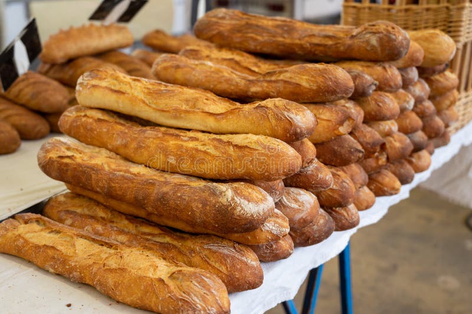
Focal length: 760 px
I'm curious how wide the dark brown bread at (301, 37) is.
Answer:
approximately 0.08 meters
Given the crusty bread loaf at (179, 141) and the dark brown bread at (301, 37), return the one closer to the camera.
Answer:
the crusty bread loaf
Tell me how long the crusty bread loaf at (179, 141) is, end to end.
Answer:
approximately 0.42 meters
What is the true length of the dark brown bread at (301, 37), not its size in pixels?
Answer:
approximately 0.46 meters
